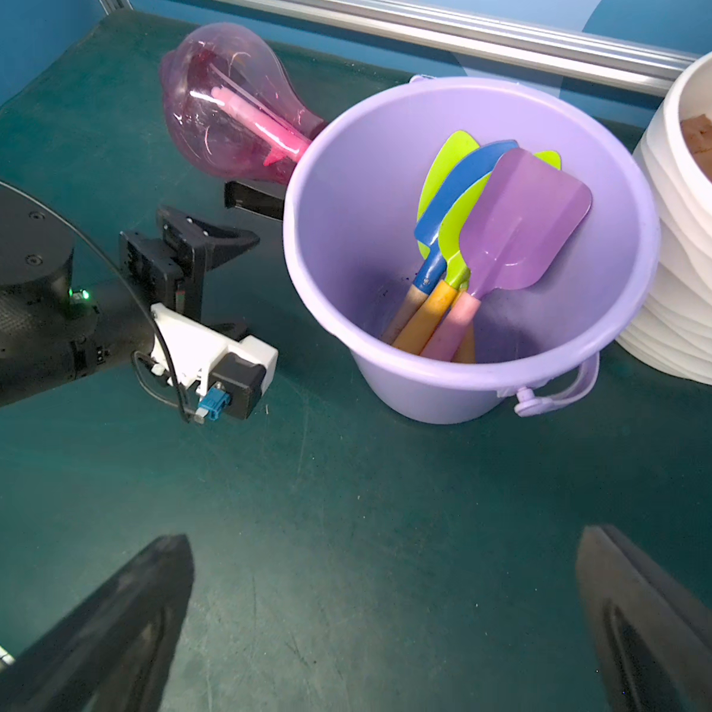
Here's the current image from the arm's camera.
Q: Is the target, the blue connector at column 218, row 399, left or right of where the fingers are? Answer in a sentence.
A: Horizontally, the blue connector at column 218, row 399 is offset from the gripper to the left.
Q: Tell me whether the jaws would still fall short of the blue connector at column 218, row 399 once pushed 4 in along their axis.
A: Yes
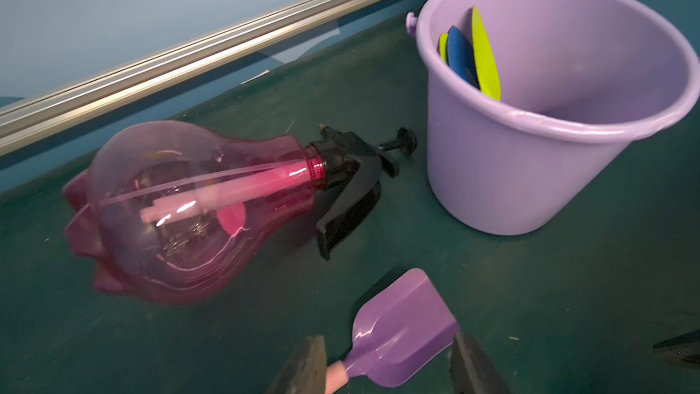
Q: Is the target, the lilac plastic bucket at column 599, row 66, left or right of where the fingers are? Answer in a sentence.
A: Horizontally, the lilac plastic bucket is offset from the gripper to the right.
Q: Tell me whether the jaws would still fall short of the lilac plastic bucket once pushed 5.2 in along their axis.
A: Yes
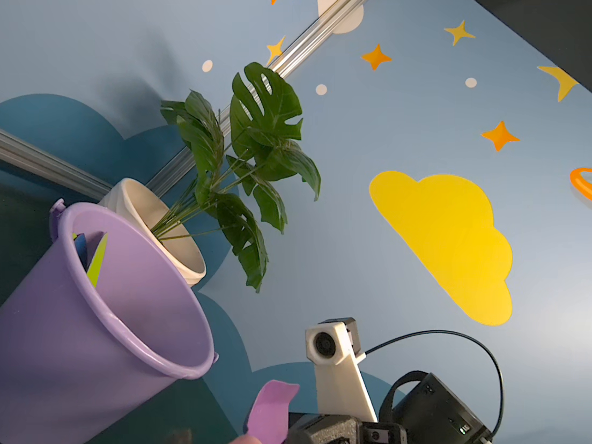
Q: Is the target, the lilac plastic bucket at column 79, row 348, left or right of where the fingers are? Answer in a sentence.
A: Horizontally, the lilac plastic bucket is offset from the gripper to the left.
Q: Tell me whether the jaws would still fall short of the lilac plastic bucket once pushed 10 in along their axis.
A: No
